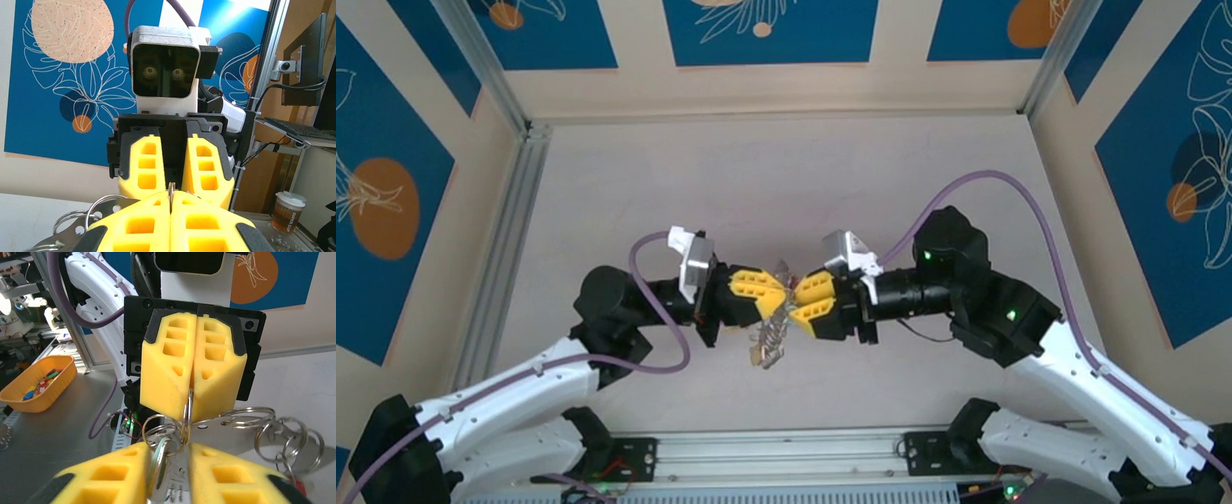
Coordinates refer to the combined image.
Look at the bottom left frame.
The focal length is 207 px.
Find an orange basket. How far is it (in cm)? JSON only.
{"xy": [37, 383], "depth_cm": 75.1}
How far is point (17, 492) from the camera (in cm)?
45.1
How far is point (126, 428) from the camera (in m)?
0.535
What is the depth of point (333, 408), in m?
0.500
